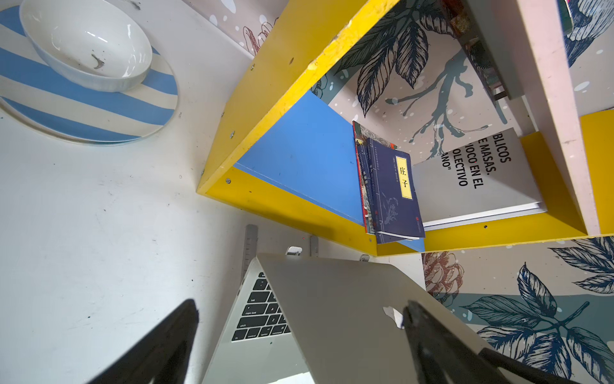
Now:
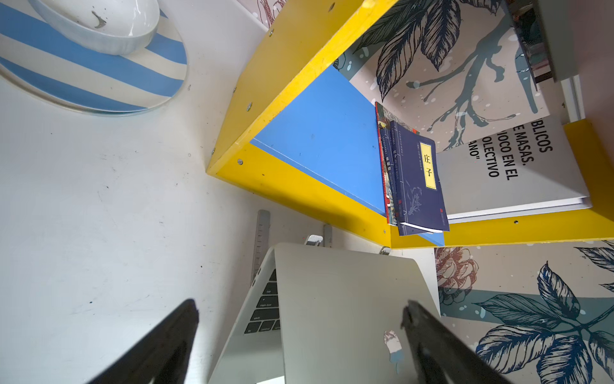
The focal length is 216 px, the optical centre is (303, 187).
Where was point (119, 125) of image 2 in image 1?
[115, 154]
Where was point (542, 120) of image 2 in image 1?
[501, 134]
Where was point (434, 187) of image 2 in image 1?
[410, 197]
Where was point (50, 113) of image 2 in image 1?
[53, 146]
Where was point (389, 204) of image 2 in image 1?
[367, 214]
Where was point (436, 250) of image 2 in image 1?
[424, 255]
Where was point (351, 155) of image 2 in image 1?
[329, 171]
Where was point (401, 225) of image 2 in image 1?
[378, 233]
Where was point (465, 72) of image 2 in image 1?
[437, 89]
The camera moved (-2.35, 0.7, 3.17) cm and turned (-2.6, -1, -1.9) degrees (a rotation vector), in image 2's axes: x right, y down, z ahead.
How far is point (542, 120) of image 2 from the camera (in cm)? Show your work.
In image 1: (501, 134)
Lens distortion: small
With the camera's turn undone = (501, 134) rotated by (2.6, 1, 1.9) degrees = (512, 129)
Shift in x = 512 − 542 = -30 px
Pixels from centre = 512 − 303 = 209 px
Depth = (focal length × move right − pixels from centre × move ahead) ÷ shift = (216 × (-2.35) − 209 × 3.17) ÷ (-30) = (-507.6 − 662.53) ÷ (-30) = -1170.13 ÷ (-30) = 39.0 cm
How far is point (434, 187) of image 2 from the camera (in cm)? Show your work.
In image 1: (410, 197)
Lens distortion: small
With the camera's turn undone = (410, 197) rotated by (2.6, 1, 1.9) degrees = (414, 191)
Shift in x = 414 − 434 = -20 px
Pixels from centre = 414 − 303 = 111 px
Depth = (focal length × move right − pixels from centre × move ahead) ÷ shift = (216 × (-2.35) − 111 × 3.17) ÷ (-20) = (-507.6 − 351.87) ÷ (-20) = -859.47 ÷ (-20) = 43.0 cm
